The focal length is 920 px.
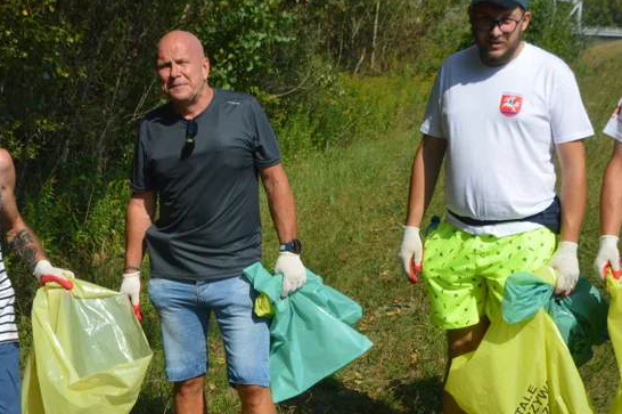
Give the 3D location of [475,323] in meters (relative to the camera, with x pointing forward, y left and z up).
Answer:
(3.59, -0.63, -0.45)

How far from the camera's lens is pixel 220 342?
545 centimetres

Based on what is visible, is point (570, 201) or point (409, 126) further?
point (409, 126)

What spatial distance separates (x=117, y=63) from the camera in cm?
689

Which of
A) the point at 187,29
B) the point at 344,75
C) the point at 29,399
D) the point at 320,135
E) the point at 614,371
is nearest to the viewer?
the point at 29,399

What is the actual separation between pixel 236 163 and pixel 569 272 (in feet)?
4.16

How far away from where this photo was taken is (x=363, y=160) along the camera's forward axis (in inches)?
395

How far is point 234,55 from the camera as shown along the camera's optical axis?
9.97 m

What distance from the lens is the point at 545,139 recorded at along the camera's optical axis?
342 cm

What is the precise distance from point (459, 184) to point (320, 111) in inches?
358

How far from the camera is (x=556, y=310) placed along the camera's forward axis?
11.7ft

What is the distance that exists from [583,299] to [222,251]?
4.62ft

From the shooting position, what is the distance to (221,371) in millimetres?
5035

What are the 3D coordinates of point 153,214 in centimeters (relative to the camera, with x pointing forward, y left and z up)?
(358, 62, -3)

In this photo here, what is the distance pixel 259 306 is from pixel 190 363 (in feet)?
1.23

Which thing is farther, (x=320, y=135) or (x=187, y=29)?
(x=320, y=135)

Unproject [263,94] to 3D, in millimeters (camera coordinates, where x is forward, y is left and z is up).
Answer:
(11280, 587, 1383)

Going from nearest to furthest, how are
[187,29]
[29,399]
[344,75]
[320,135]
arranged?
[29,399]
[187,29]
[320,135]
[344,75]

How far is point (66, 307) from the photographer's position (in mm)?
3134

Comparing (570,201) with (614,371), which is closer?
(570,201)

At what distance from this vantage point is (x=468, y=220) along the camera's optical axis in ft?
11.7

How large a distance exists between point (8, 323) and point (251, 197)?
1.03 m

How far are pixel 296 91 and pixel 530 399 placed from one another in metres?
9.14
